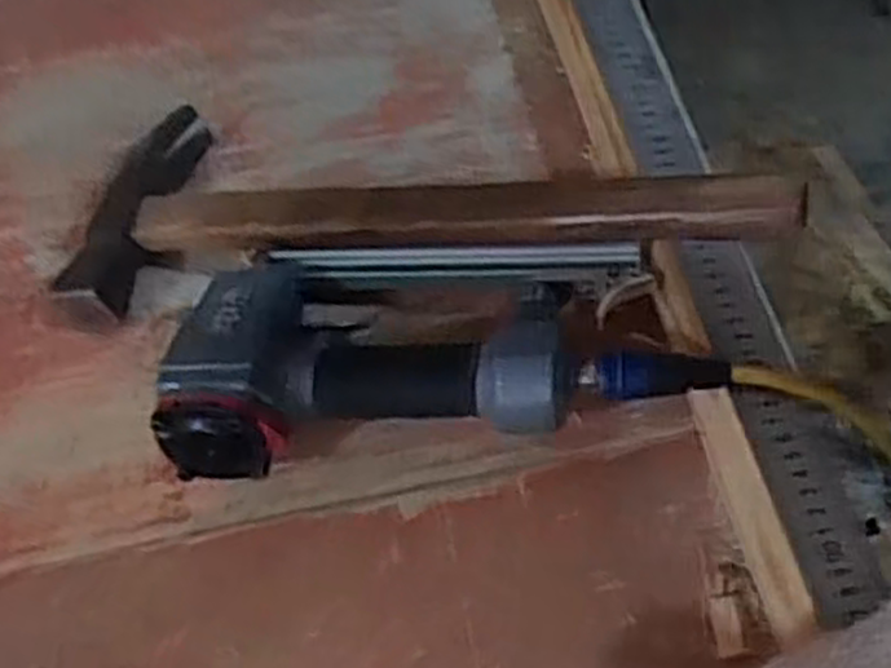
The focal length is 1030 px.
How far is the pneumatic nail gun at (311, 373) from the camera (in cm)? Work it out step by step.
Endpoints: (155, 394), (558, 327)
Physical size ≈ 21.0 cm
Size in pixels = √((558 - 155)² + (394 - 327)²) = 409 px
Depth = focal length · physical size / size in pixels = 1030 · 21.0 / 409 = 52.9 cm
